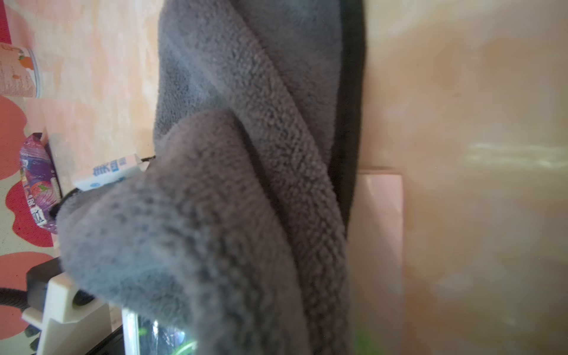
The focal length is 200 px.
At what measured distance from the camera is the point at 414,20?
0.208 ft

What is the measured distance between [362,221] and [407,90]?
4.8 cm

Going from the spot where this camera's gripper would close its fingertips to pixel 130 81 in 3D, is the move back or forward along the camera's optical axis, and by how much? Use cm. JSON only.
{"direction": "forward", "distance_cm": 7.2}

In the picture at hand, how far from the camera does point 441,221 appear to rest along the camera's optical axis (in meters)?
0.067

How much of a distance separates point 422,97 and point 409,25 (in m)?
0.022

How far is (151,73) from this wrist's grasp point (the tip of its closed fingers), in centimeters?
16.5

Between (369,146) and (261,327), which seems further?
(369,146)

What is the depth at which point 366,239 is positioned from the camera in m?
0.083

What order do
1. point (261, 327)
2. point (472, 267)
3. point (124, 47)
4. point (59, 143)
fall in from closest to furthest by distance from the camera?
point (261, 327)
point (472, 267)
point (124, 47)
point (59, 143)

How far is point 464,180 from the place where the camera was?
0.206ft

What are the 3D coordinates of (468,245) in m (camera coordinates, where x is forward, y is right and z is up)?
(0.065, 0.060, -0.022)

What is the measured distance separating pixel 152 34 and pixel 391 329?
0.213m

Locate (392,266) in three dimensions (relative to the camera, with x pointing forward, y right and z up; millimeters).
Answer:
(79, 43, -34)

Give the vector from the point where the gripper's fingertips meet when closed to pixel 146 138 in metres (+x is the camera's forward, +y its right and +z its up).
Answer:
(0.070, -0.115, 0.077)

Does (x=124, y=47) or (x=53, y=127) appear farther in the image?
(x=53, y=127)

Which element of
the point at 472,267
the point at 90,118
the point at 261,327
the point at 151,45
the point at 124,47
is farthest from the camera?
the point at 90,118

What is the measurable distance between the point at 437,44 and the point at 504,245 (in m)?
0.061

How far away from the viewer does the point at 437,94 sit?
63mm

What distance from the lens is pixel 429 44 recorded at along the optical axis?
0.062 meters

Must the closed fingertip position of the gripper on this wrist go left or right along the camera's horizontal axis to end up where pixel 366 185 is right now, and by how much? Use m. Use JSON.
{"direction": "right", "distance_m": 0.032}

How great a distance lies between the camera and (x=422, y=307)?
0.247 feet

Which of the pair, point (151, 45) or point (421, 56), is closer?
point (421, 56)

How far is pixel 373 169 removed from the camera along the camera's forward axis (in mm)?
77

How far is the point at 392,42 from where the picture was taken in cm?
6.7

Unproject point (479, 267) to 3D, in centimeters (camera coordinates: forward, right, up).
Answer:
(6.4, 6.3, -2.8)
